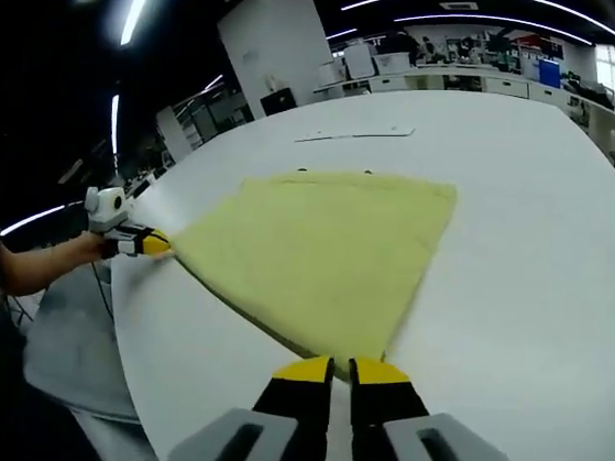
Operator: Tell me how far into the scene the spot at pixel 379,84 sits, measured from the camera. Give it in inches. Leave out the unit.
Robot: 74
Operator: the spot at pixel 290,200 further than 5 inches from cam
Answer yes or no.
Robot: yes
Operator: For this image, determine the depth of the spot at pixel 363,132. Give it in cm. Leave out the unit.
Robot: 46
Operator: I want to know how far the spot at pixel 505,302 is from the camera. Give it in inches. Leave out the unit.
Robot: 4
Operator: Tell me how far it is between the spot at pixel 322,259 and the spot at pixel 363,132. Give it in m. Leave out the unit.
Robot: 0.36
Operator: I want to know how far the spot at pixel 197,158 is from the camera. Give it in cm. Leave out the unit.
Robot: 115
